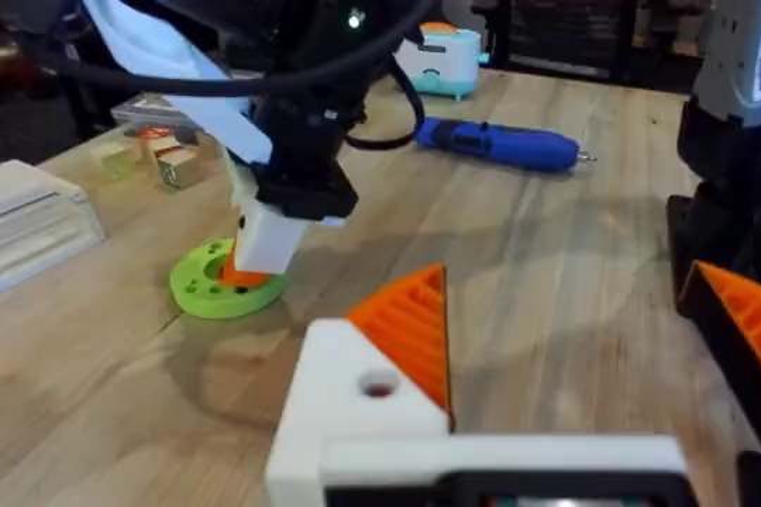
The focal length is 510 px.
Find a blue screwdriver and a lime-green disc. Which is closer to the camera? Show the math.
Blue screwdriver: at (537, 149), depth ≈ 59.4 cm
Lime-green disc: at (207, 300), depth ≈ 38.7 cm
Comparison: 38.7 < 59.4
Closer: lime-green disc
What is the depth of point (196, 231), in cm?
49.2
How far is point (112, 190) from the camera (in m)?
0.545
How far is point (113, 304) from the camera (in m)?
0.407
